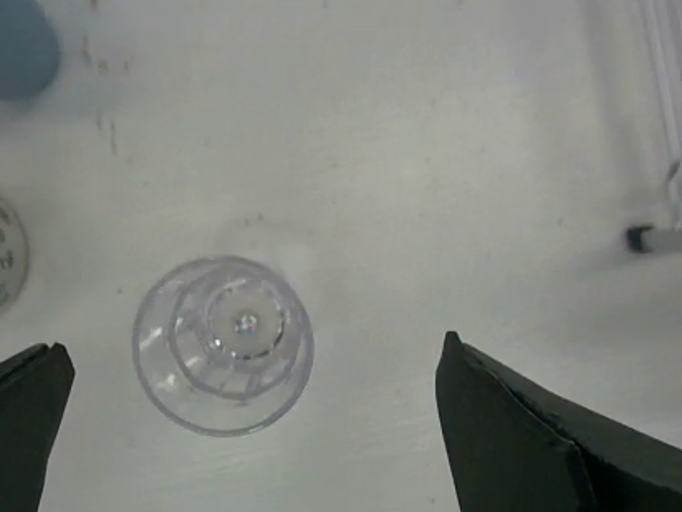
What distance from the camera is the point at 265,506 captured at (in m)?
0.381

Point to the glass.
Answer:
[224,342]

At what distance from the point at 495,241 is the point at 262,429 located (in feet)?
0.574

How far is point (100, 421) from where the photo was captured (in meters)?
0.378

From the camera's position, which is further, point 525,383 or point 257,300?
point 257,300

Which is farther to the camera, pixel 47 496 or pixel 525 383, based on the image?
pixel 47 496

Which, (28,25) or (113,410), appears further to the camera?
(113,410)

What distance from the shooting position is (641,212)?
378 mm

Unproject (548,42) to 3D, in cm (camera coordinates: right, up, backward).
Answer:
(11.4, 11.8, -37.4)

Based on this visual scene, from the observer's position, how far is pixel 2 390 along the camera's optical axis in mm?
111

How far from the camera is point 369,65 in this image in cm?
37.3

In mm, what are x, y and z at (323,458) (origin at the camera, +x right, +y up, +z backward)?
(-11, -120, -380)

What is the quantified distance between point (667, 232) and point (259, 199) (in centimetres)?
21.6

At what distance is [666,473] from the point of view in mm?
78

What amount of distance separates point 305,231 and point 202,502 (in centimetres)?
17.6

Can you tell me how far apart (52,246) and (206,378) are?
0.122 meters

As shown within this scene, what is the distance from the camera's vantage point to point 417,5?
0.372 m

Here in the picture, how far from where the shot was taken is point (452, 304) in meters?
0.378
